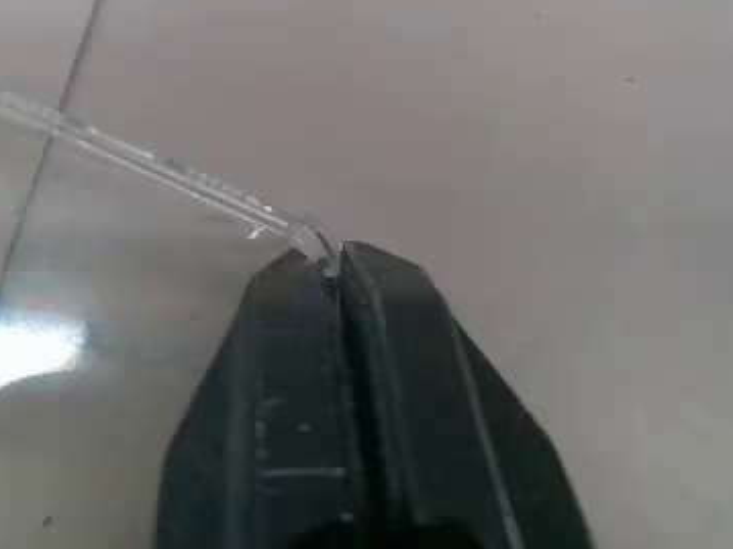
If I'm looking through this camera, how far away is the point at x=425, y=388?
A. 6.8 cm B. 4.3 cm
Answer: A.
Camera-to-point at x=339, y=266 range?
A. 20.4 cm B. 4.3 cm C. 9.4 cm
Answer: C.
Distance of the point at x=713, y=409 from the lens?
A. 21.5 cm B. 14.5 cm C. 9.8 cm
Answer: C.
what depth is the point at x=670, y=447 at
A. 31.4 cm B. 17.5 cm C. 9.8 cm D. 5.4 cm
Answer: C.
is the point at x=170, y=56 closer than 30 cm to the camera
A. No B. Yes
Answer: B.
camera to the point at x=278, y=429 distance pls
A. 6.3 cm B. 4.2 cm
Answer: A.
